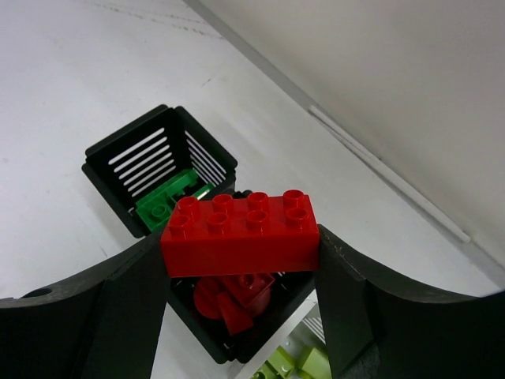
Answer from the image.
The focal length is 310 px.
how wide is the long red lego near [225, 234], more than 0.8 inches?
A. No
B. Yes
B.

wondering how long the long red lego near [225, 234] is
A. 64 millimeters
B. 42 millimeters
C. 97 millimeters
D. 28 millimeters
A.

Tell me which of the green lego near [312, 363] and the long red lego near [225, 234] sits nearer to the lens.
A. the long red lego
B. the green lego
A.

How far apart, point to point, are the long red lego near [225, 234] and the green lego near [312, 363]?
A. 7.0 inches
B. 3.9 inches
A.

